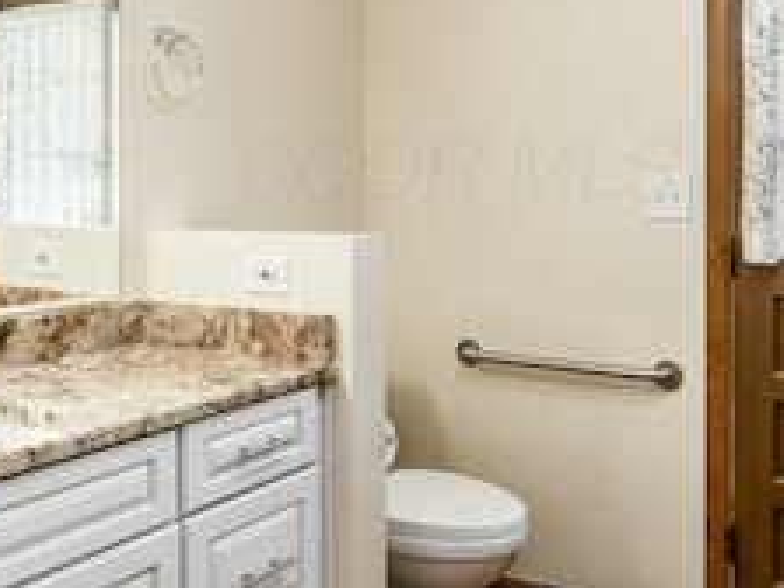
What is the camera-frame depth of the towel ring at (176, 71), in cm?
250.0
